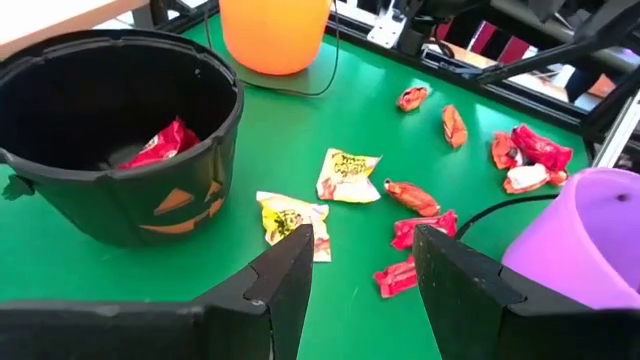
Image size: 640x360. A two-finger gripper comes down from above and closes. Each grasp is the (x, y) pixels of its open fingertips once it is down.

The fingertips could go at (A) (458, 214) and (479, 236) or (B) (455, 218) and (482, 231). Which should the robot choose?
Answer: A

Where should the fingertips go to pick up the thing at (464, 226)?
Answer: [[478, 205], [492, 223]]

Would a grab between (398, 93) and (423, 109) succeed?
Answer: Yes

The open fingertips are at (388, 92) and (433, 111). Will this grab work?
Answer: Yes

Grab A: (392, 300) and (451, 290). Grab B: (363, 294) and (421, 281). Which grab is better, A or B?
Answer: B

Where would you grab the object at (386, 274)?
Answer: [[367, 288], [413, 276]]

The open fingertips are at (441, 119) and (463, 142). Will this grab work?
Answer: No

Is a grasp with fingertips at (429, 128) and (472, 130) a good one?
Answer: Yes

